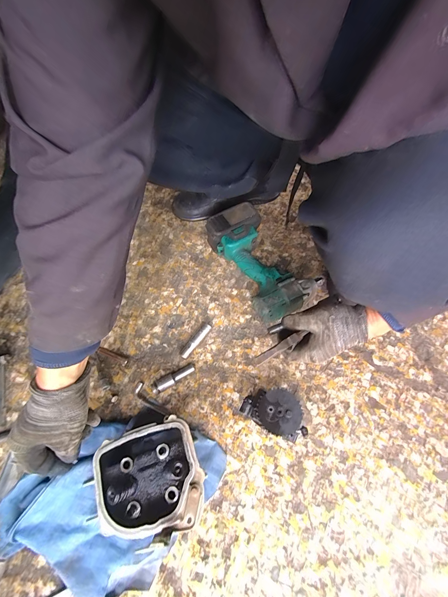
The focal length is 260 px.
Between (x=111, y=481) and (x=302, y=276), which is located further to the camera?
(x=302, y=276)

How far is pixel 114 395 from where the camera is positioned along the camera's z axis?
456mm

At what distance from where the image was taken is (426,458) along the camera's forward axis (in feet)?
1.307

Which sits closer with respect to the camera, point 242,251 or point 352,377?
point 352,377

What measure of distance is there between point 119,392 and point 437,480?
524 millimetres

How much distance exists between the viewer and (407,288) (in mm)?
177

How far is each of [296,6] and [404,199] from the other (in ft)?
0.386

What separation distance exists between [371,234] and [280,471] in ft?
1.268

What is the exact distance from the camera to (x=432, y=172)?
154 mm

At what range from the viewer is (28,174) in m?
0.215

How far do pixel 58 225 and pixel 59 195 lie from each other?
0.085 feet

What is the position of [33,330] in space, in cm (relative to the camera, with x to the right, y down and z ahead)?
(-19.2, 3.2, 25.9)

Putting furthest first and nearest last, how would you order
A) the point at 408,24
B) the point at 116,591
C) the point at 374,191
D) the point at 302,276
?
the point at 302,276, the point at 116,591, the point at 374,191, the point at 408,24

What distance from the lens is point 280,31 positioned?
14.1 cm

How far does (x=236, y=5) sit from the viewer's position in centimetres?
13.5

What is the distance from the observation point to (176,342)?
495 millimetres

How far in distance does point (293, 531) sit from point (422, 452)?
0.762 ft

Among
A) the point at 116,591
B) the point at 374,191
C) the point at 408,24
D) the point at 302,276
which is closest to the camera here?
the point at 408,24

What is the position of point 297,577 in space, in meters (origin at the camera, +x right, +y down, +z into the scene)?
(0.099, 0.377, 0.347)

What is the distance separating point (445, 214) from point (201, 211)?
51.0 centimetres

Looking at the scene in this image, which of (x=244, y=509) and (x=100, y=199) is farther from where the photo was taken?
(x=244, y=509)

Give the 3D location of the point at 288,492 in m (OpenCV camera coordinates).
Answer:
(0.098, 0.292, 0.387)

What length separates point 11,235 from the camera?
1.873ft
